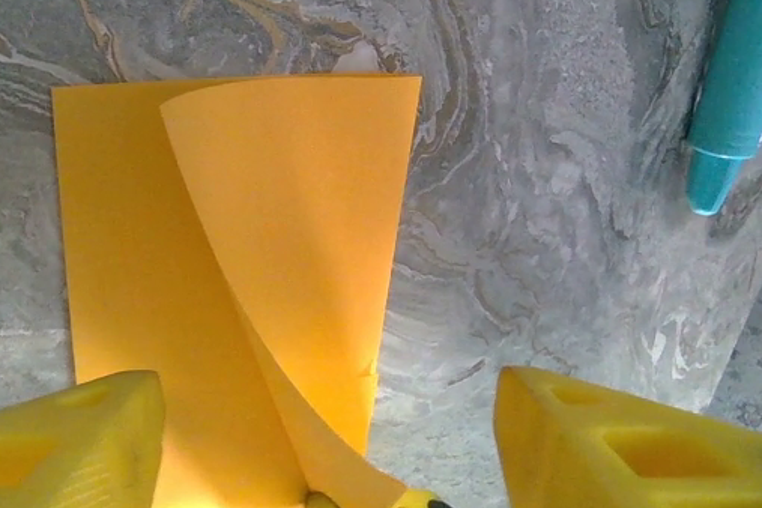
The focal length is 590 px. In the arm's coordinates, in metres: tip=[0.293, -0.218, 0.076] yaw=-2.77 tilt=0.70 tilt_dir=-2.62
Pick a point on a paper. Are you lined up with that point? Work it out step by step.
Paper: at (232, 205)
Where the gripper would land if it went straight down: (162, 263)
Offset right in the image: about 0.019 m
Offset up in the image: about 0.010 m
Image right, in the arm's axes = (cos(yaw), sin(yaw)) = (cos(-2.77), sin(-2.77)) = (-0.932, -0.363)
Image up, in the arm's axes = (-sin(yaw), cos(yaw)) = (0.363, -0.932)
Move = offset right * image right + offset up * image up = 0.019 * (-0.932, -0.363) + 0.010 * (0.363, -0.932) = (-0.014, -0.016) m
Target = tip + move = (0.293, -0.218) + (-0.014, -0.016) = (0.279, -0.234) m
Length of the move = sqrt((-0.014)^2 + (-0.016)^2) = 0.021 m
Lined up (within 0.02 m)? 0.021 >= 0.02, so no
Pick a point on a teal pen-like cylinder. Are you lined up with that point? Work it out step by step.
Teal pen-like cylinder: at (753, 47)
Where the gripper would land if it went straight down: (162, 263)
Offset right in the image: about 0.299 m
Offset up in the image: about 0.025 m
Image right, in the arm's axes = (cos(yaw), sin(yaw)) = (cos(-2.77), sin(-2.77)) = (-0.932, -0.363)
Image up, in the arm's axes = (-sin(yaw), cos(yaw)) = (0.363, -0.932)
Move = offset right * image right + offset up * image up = 0.299 * (-0.932, -0.363) + 0.025 * (0.363, -0.932) = (-0.270, -0.132) m
Target = tip + move = (0.293, -0.218) + (-0.270, -0.132) = (0.023, -0.350) m
Length of the move = sqrt((-0.270)^2 + (-0.132)^2) = 0.301 m
Lined up (within 0.02 m)? 0.301 >= 0.02, so no
